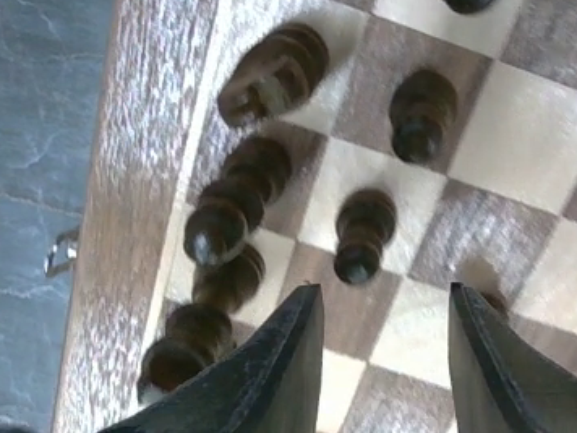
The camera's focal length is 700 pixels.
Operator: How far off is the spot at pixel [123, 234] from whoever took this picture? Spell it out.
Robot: Nineteen centimetres
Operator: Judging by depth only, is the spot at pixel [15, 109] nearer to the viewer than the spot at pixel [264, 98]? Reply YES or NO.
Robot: NO
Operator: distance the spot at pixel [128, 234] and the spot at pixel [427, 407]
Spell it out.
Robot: Ten centimetres
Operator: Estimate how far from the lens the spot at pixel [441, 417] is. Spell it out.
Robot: Twenty centimetres
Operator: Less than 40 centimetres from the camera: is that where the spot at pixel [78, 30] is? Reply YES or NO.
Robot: YES
